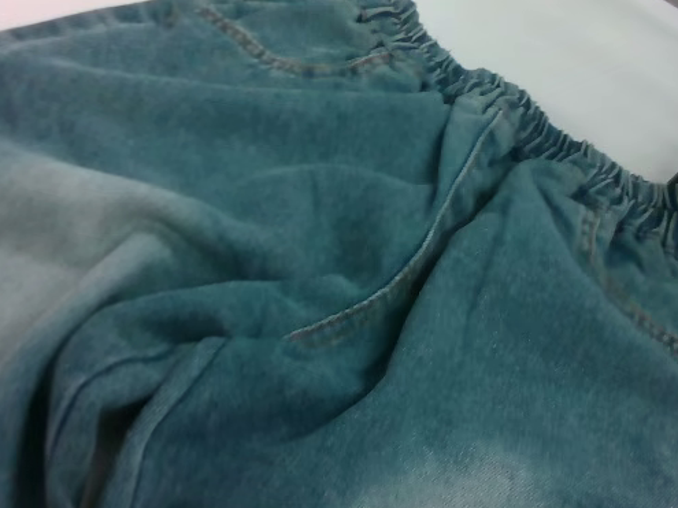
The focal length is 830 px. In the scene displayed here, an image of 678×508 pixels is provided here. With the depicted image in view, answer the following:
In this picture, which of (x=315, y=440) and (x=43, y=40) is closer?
(x=315, y=440)

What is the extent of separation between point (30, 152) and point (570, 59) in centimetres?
37.0

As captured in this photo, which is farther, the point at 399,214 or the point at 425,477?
the point at 399,214

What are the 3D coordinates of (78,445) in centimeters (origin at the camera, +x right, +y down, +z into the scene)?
(-6.7, 5.0, 22.0)

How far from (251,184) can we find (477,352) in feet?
0.37

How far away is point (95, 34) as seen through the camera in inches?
15.06

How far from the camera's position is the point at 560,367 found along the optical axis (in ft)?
1.08

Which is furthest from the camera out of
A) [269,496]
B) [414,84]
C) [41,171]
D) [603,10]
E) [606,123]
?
[603,10]

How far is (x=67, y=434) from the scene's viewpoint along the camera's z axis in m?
0.22

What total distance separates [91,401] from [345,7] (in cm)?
29.5

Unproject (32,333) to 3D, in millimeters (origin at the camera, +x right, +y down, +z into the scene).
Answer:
(-90, 24, 250)

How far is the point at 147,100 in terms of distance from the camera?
1.171 ft

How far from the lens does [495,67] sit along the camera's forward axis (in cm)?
51.2

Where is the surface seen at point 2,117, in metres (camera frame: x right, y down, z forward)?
(-0.131, -0.054, 0.332)

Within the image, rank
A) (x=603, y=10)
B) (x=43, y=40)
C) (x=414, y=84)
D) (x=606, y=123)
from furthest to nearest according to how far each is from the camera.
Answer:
(x=603, y=10) > (x=606, y=123) > (x=414, y=84) > (x=43, y=40)

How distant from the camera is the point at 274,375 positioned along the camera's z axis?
0.879ft

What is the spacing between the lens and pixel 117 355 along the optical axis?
244 millimetres

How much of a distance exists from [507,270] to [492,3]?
0.29 meters

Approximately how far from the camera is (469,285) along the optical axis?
33.3cm

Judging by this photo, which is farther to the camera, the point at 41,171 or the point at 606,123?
the point at 606,123

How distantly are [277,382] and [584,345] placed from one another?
0.14 metres

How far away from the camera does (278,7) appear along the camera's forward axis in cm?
44.2

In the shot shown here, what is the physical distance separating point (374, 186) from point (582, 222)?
113 mm
